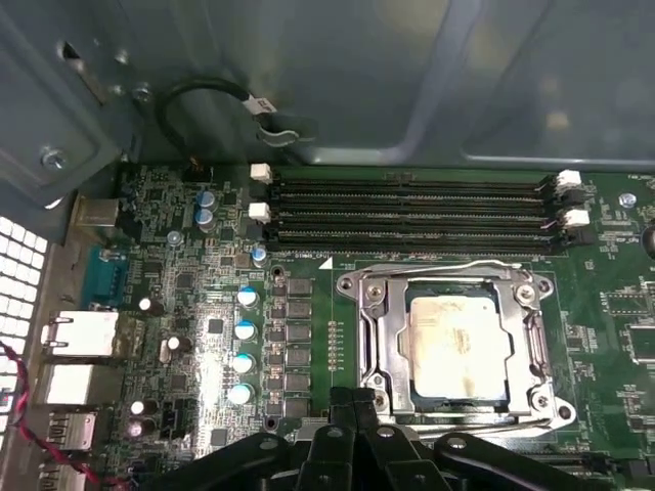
Q: How far into the scene is the silver cpu cover at pixel x=386, y=344, counting from the camera, in meters?
A: 0.176
Q: What distance is the spot at x=39, y=429 from the camera at, in meters?
A: 0.148
Q: Estimate the camera's range to the thin lever rod at pixel x=439, y=269. Use meters.
A: 0.191
Q: Work out which of the spot at x=451, y=428 and the spot at x=150, y=21 is closer to the camera.
A: spot at x=150, y=21
